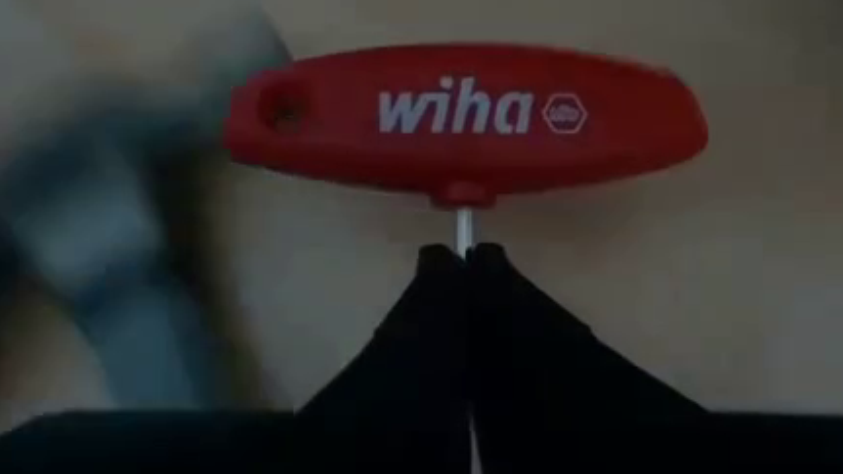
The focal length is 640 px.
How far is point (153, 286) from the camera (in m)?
0.134
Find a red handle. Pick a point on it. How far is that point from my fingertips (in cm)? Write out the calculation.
Where the fingertips would meet: pixel (453, 267), depth ≈ 10.9 cm
Red handle: pixel (462, 124), depth ≈ 9.9 cm
Ahead = object depth - fingertip depth = 9.9 - 10.9 = -1.0 cm
Right of the fingertips ≈ 0.1 cm
Down from the fingertips ≈ -2.4 cm
Straight-line distance = sqrt(ahead^2 + right^2 + down^2) = sqrt((-1.0)^2 + 0.1^2 + (-2.4)^2) = 2.6 cm
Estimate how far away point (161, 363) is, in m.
0.130
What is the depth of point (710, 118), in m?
0.142
